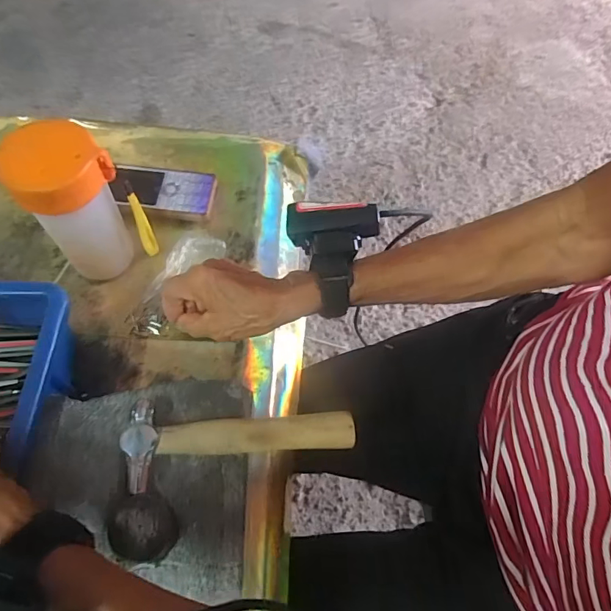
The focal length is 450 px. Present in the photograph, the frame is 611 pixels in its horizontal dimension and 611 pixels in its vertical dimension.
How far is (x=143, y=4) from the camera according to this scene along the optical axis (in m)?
1.536

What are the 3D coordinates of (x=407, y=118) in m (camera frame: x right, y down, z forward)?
(0.285, -0.526, 1.351)

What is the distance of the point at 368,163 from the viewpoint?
1265 millimetres

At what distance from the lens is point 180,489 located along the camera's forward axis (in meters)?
0.288

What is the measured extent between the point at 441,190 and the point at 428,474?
37.22 inches

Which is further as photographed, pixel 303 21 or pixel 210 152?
pixel 303 21

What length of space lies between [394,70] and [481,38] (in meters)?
0.324

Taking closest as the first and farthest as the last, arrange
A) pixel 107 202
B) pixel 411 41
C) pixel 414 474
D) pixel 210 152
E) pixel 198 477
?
pixel 198 477 < pixel 107 202 < pixel 414 474 < pixel 210 152 < pixel 411 41

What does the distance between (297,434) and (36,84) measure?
1.461 meters

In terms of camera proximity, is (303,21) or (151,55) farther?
(303,21)

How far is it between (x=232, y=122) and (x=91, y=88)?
430 mm

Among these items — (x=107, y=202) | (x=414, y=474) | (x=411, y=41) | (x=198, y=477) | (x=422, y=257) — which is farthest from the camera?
(x=411, y=41)

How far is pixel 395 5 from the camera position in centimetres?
163.5

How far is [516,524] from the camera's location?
0.946ft

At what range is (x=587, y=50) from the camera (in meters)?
1.500

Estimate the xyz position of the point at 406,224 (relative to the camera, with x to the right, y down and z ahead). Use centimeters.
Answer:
(24.5, -19.6, 114.9)

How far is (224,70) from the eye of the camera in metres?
1.419

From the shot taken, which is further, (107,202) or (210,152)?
(210,152)

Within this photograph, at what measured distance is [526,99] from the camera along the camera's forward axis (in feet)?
4.584

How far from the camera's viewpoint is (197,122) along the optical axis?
1304 millimetres

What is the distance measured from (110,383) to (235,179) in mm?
247

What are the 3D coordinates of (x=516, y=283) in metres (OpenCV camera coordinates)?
(0.148, -0.014, 0.332)

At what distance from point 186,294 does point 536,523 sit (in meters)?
0.286
